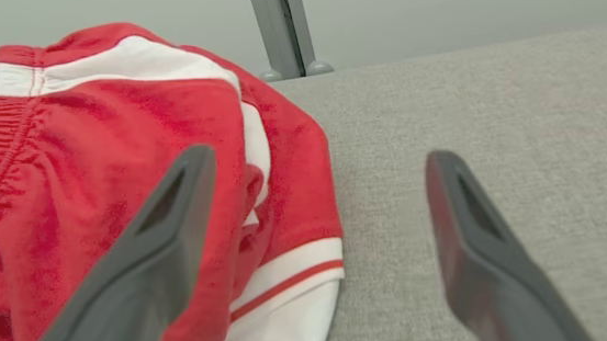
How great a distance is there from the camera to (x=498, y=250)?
0.081 meters

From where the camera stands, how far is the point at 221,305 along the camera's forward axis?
169 millimetres

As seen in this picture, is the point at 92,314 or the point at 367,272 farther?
the point at 367,272

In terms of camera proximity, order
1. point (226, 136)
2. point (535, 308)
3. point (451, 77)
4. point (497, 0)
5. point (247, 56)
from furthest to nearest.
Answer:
1. point (247, 56)
2. point (497, 0)
3. point (451, 77)
4. point (226, 136)
5. point (535, 308)

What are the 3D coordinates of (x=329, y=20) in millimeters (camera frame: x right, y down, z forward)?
(34, -197, 688)

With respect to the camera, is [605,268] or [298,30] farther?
[298,30]

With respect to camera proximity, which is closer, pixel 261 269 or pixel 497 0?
pixel 261 269

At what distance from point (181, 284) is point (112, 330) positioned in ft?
0.057

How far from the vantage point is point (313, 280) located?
0.217m

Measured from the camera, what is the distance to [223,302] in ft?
0.555

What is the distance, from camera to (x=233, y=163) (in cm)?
17.9

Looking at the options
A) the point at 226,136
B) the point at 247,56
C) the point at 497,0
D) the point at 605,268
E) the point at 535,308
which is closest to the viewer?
the point at 535,308

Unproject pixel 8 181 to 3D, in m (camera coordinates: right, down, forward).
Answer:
(-0.093, 0.003, 0.173)

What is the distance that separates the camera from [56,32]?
0.731m

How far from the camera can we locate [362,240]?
0.252m

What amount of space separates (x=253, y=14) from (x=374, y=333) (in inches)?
22.02

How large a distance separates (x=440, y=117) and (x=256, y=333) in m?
0.180

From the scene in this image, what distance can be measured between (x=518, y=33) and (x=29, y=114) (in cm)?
62.7

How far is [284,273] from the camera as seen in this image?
21.8 cm

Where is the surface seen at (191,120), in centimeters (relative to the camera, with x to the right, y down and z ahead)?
(-3.8, -1.8, 18.5)

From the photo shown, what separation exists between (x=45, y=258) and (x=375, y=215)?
15.2 cm

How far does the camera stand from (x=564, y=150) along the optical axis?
0.273 m

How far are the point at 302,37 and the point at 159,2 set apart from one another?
190mm
